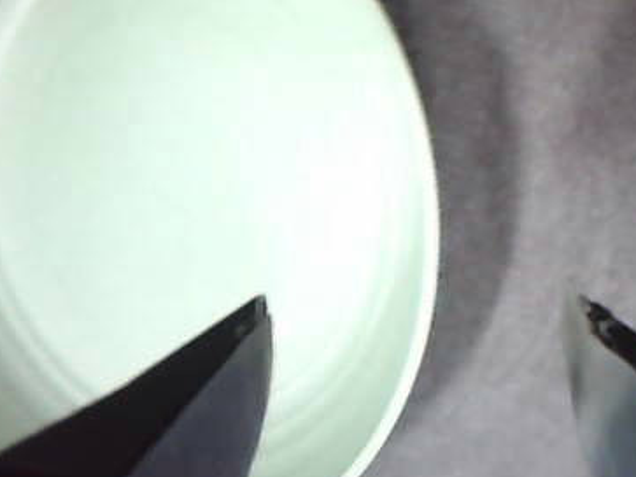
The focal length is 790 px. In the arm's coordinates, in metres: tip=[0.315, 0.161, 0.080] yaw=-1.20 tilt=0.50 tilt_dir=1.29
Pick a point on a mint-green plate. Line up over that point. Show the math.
Mint-green plate: pixel (141, 114)
Where the gripper would land: (528, 249)
Gap right in the picture ≈ -0.120 m
Gap up in the picture ≈ 0.032 m
Picture right, in the arm's axes = (cos(yaw), sin(yaw)) = (cos(-1.20), sin(-1.20)) = (0.362, -0.932)
Picture up, in the arm's axes = (-sin(yaw), cos(yaw)) = (0.932, 0.362)
Move = gap right × picture right + gap up × picture up = -0.120 × (0.362, -0.932) + 0.032 × (0.932, 0.362) = (-0.014, 0.123) m
New position = tip + move = (0.315, 0.161) + (-0.014, 0.123) = (0.301, 0.284) m
Distance to move = √((-0.014)² + 0.123²) = 0.124 m
Lined up to begin with (within 0.02 m)? 0.124 ≥ 0.02, so no
